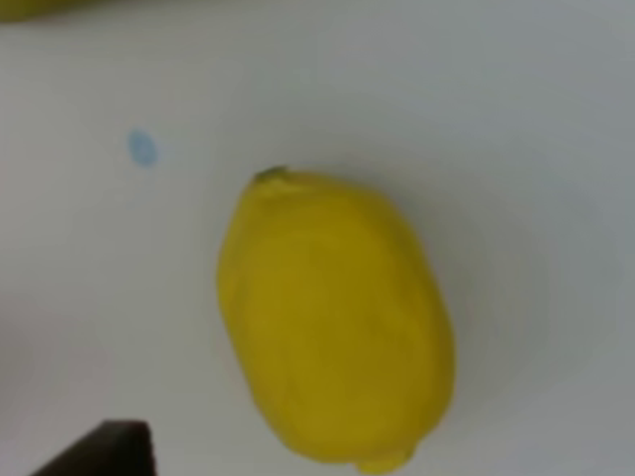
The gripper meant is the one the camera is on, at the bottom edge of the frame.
Q1. Give me the range from the camera to the yellow lemon.
A1. Around 0.226 meters

Q2. pointing line of jaws within 0.03 meters of the yellow lemon
A2. No

